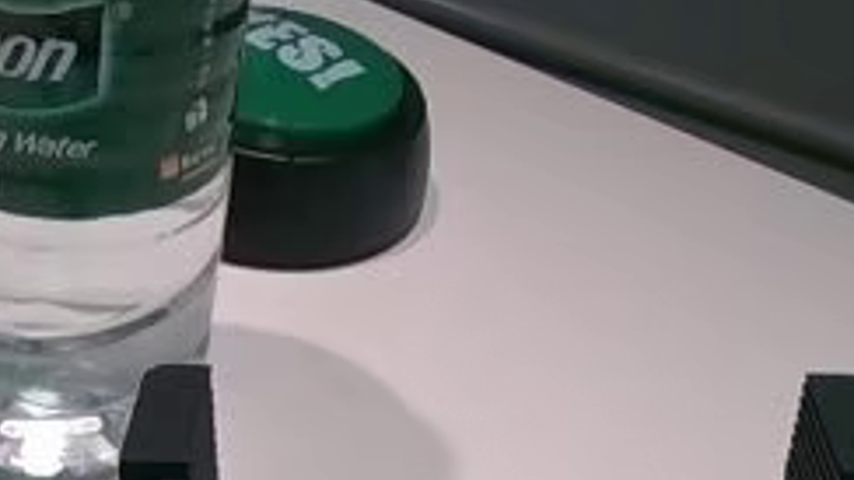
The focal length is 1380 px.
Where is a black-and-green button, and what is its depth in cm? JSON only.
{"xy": [330, 120], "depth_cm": 33.2}
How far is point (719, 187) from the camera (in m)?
0.419
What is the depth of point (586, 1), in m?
0.809
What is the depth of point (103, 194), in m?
0.219
